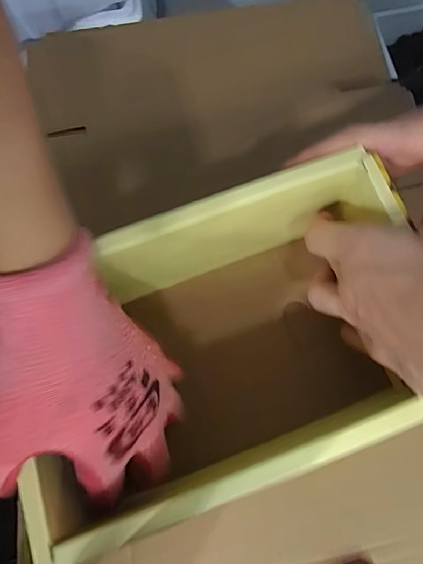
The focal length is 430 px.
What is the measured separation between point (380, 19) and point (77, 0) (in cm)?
94.5

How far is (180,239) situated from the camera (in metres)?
0.248

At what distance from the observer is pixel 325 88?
1.224 feet

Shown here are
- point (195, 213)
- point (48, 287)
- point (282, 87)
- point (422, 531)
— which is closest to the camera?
point (48, 287)

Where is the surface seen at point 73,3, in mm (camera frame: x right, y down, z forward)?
(-224, -455, 693)

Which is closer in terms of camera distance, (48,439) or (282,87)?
(48,439)

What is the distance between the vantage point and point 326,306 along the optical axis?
0.259 meters

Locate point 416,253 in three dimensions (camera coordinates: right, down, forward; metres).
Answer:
(0.094, -0.013, 0.188)

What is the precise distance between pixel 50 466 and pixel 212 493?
87 millimetres

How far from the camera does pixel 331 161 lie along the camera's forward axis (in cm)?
23.5

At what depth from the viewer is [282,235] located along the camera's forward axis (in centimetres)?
31.5

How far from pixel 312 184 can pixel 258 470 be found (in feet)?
0.499

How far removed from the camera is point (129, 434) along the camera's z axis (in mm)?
201

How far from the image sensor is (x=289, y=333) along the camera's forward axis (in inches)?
12.57

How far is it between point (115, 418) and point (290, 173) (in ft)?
0.507

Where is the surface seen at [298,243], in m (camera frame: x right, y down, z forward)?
(0.070, -0.031, 0.335)

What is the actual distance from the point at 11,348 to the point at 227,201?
12.6 cm

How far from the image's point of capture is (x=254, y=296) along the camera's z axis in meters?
0.322

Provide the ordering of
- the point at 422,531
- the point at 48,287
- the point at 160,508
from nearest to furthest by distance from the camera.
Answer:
the point at 48,287, the point at 160,508, the point at 422,531

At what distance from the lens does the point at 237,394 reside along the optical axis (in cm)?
32.2

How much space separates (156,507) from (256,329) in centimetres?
15.0

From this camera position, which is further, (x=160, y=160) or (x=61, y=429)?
(x=160, y=160)

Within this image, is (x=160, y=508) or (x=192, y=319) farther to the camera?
(x=192, y=319)
